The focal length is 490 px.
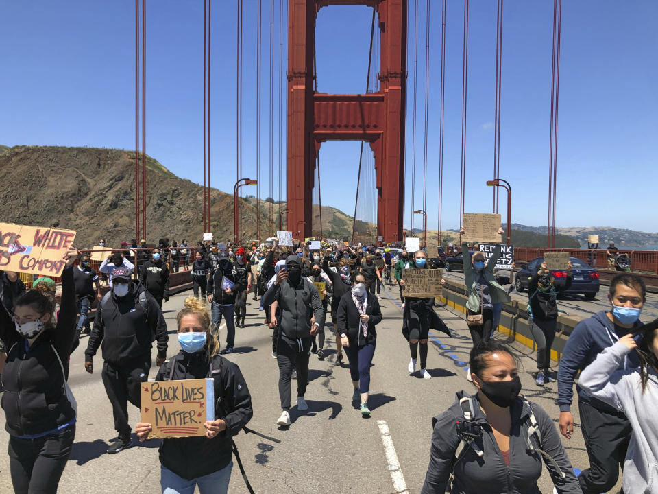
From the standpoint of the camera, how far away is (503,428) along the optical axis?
6.79 feet

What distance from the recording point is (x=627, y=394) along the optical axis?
7.45 feet

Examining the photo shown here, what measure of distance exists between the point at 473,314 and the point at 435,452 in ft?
15.8

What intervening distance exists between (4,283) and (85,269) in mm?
5848

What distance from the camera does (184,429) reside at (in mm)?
2445

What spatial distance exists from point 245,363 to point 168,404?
5229 mm

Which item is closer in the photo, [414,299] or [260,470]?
[260,470]

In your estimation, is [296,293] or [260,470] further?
[296,293]

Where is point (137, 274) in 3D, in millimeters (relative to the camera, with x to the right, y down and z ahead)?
(-6385, 925, 16328)

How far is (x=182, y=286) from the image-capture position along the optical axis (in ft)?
69.4

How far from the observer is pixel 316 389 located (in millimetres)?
6285

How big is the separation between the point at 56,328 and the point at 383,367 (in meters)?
5.41

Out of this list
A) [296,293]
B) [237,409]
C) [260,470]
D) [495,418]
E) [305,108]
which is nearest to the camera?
[495,418]

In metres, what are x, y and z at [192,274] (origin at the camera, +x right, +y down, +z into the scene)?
(-3.74, 0.74, 13.46)

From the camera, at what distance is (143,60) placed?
85.8ft

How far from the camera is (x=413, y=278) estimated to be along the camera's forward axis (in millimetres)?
7105

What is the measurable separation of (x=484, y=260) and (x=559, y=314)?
276cm

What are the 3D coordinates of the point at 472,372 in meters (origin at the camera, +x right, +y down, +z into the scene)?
(0.64, 0.56, 2.19)

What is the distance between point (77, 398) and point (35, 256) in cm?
359

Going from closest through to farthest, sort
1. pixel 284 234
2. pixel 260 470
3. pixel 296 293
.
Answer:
pixel 260 470 → pixel 296 293 → pixel 284 234

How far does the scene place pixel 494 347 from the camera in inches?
86.0

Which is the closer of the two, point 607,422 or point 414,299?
point 607,422

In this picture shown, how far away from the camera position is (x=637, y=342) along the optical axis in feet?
8.51
